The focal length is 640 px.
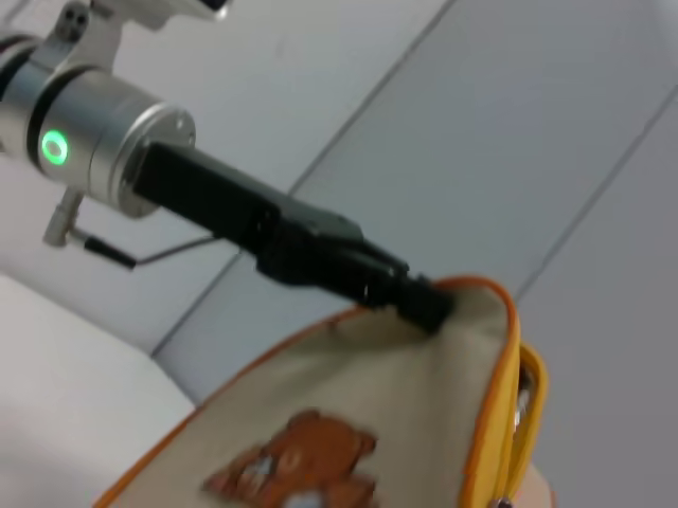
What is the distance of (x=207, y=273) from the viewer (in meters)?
0.912

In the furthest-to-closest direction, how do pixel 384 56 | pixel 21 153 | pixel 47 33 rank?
pixel 384 56, pixel 47 33, pixel 21 153

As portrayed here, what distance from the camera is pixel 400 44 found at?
3.159 feet

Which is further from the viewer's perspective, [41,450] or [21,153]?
[41,450]

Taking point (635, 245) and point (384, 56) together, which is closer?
point (635, 245)

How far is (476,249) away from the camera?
76.1 centimetres

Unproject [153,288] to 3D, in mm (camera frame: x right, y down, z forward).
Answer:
(-261, 45, 870)

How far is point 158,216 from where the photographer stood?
2.738 ft

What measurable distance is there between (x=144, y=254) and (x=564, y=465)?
0.561 metres

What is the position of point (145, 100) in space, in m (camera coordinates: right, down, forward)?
(-0.080, -0.062, 0.258)

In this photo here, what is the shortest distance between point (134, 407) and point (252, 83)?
433 mm

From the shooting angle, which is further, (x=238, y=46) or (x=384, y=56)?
(x=384, y=56)

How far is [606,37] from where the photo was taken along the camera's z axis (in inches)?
32.07

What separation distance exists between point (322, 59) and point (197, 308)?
1.287 ft

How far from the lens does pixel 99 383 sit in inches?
25.50

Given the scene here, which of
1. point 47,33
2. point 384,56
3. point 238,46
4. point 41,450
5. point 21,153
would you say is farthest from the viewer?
point 384,56

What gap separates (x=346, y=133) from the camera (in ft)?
3.118

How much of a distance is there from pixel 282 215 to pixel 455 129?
2.224 feet

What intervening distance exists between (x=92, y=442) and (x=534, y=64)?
0.690 metres

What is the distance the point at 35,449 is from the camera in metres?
0.432

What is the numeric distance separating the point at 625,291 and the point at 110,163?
56.0cm

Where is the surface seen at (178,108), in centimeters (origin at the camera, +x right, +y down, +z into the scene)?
(-6.9, -6.0, 26.4)

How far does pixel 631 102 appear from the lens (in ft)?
2.476
